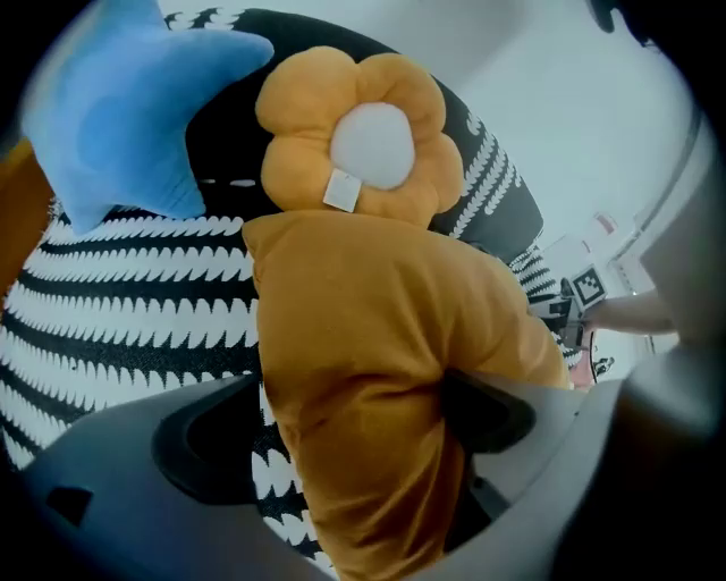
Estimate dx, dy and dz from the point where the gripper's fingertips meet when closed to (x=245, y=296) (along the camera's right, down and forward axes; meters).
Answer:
(-0.127, -0.048, 0.049)

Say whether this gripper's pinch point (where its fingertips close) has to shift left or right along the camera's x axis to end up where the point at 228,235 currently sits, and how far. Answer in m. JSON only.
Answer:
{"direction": "left", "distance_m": 0.178}

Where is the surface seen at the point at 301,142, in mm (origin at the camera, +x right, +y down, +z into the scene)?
(-71, -179, 161)

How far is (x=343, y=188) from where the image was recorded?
0.20 meters

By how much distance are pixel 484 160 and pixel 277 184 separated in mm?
444

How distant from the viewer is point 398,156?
202 mm

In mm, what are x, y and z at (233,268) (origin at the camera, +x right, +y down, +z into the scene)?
(-144, -26, 167)

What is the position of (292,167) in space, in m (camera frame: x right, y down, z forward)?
(-0.082, -0.150, 0.172)

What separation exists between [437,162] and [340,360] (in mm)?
288

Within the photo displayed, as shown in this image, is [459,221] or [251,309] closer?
[251,309]

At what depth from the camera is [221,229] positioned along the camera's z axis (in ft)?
0.60

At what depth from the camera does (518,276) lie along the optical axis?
2.201ft

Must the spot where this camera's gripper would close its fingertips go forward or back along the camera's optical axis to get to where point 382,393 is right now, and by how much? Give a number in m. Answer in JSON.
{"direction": "back", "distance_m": 0.022}

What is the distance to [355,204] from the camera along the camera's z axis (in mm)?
216

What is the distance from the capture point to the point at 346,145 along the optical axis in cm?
18.2

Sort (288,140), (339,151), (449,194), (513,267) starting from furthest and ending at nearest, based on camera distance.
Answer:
(513,267)
(449,194)
(339,151)
(288,140)

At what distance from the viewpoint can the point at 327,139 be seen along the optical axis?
6.70 inches

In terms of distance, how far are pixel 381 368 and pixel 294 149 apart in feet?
0.80

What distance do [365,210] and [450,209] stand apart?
0.953 ft

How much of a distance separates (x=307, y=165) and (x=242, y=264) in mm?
144

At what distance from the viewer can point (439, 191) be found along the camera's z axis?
23.1 centimetres

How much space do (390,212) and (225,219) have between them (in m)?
0.23

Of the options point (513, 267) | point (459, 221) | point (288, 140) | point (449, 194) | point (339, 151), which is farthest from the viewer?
point (513, 267)

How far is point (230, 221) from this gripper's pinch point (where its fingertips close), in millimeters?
254

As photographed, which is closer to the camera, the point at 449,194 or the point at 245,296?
the point at 245,296

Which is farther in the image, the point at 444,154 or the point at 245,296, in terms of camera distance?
the point at 444,154

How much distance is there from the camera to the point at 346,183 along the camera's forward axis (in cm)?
20.5
